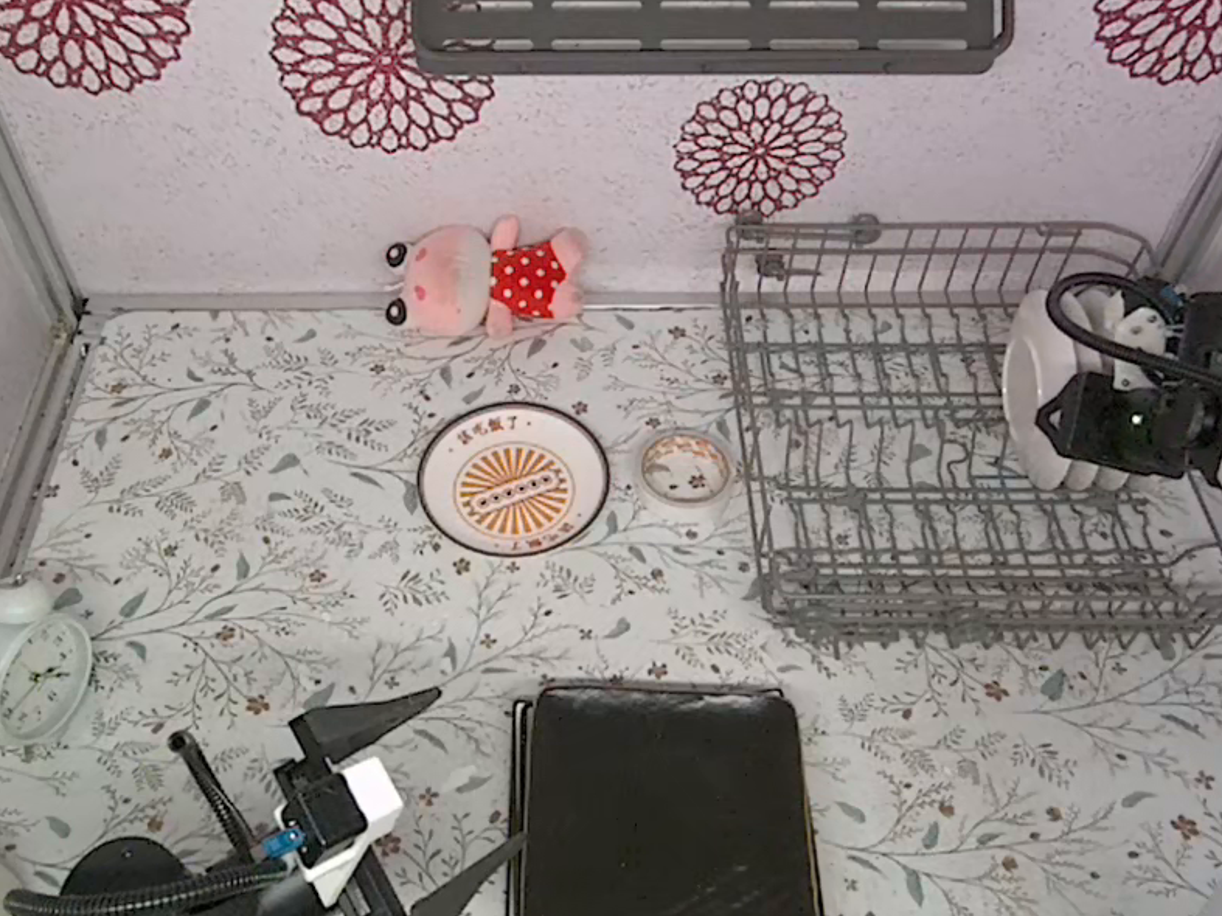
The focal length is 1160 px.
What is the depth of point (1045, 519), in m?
1.057
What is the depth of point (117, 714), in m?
0.941
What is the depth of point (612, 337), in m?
1.213
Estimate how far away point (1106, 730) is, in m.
0.929
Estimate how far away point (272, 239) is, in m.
1.221
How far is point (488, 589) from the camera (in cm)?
101.8
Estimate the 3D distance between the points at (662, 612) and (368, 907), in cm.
45.5
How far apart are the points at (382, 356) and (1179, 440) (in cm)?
73.9
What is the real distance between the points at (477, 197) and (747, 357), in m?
0.321
